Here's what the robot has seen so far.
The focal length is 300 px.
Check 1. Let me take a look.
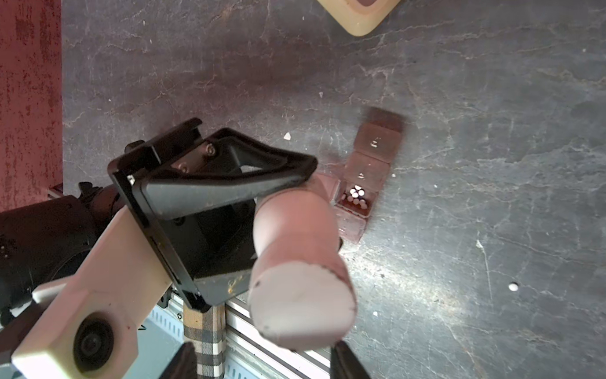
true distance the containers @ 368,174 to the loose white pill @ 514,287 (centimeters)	15.8
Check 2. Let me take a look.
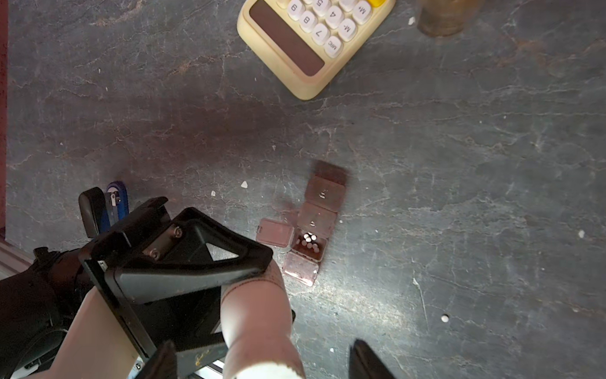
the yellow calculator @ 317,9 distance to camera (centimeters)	30.6
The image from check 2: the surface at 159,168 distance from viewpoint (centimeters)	40.5
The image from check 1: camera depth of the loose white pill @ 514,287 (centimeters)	29.9
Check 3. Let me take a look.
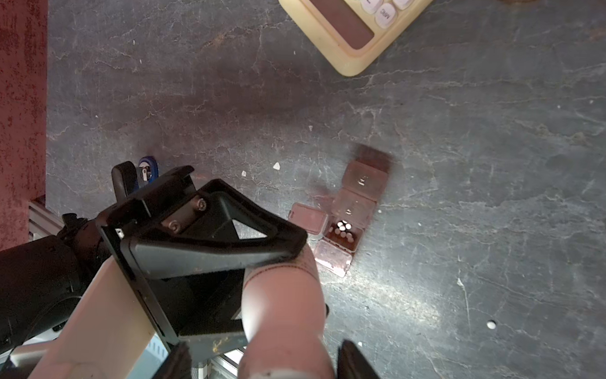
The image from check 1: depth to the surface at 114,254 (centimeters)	13.3
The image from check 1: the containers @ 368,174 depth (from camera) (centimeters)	31.0
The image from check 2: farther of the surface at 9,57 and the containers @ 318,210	surface at 9,57
